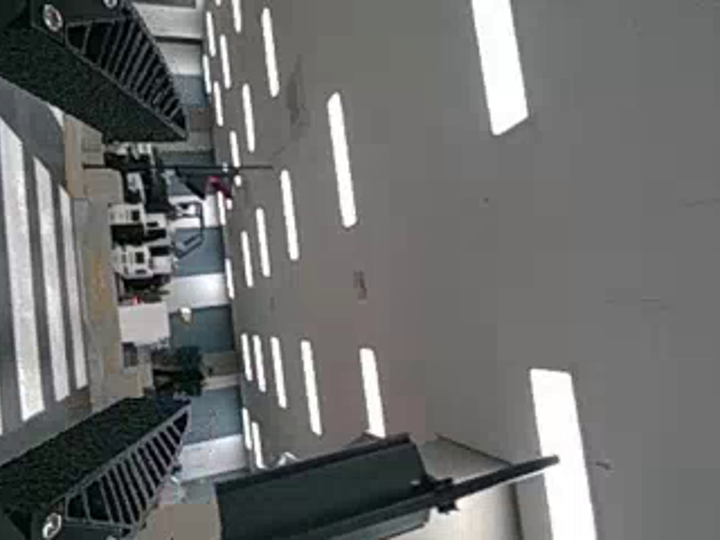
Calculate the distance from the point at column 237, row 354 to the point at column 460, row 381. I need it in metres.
Roughly 13.314 m.
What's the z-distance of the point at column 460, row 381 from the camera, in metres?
Roughly 3.068 m.
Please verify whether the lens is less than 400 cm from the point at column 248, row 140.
No.
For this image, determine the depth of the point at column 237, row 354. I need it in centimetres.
Roughly 1545.0 cm.
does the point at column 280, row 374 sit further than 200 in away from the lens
Yes.
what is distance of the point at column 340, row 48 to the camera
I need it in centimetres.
Roughly 443.5 cm.
